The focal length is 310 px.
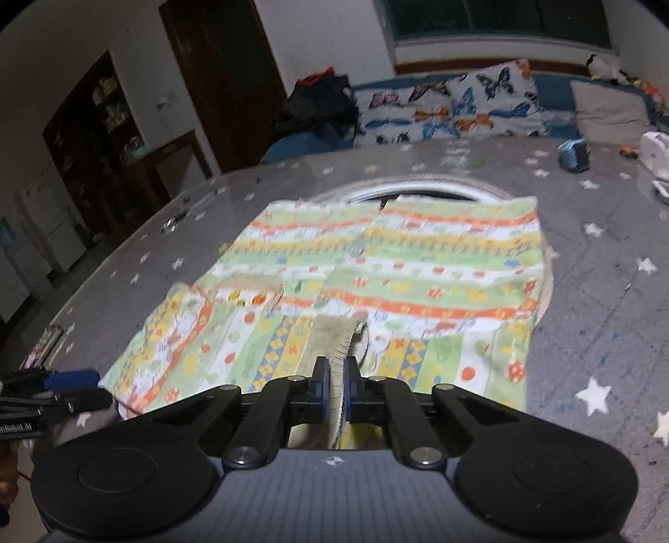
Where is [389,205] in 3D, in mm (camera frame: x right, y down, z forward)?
(60, -93, 334)

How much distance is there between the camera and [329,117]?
146.8cm

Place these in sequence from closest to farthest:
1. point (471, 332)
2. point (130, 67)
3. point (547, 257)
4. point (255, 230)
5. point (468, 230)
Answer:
point (471, 332) < point (547, 257) < point (468, 230) < point (255, 230) < point (130, 67)

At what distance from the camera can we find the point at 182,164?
95.31 inches

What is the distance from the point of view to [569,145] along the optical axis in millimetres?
288

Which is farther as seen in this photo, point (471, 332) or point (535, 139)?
point (535, 139)

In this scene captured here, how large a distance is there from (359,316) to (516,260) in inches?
5.26

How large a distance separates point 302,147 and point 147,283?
1173 millimetres

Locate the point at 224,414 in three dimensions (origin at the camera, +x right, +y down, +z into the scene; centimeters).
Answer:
(-3.0, 3.4, 7.5)

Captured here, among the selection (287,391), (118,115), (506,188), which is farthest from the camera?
(118,115)

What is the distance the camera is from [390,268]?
0.254m

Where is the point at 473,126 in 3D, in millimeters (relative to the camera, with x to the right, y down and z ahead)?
(751, -884, 1403)

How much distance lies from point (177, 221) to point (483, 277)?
529 mm

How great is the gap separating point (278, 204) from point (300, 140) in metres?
1.133

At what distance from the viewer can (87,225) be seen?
3174 millimetres

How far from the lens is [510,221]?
10.14 inches

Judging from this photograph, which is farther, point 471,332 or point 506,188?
point 506,188

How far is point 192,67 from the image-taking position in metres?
1.782

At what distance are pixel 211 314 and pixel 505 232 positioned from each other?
26.7cm

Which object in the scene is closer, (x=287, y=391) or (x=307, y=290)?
(x=287, y=391)

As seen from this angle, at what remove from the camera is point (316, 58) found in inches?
64.15

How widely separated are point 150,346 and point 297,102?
153.4 cm

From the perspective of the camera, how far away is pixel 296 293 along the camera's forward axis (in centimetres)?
26.0
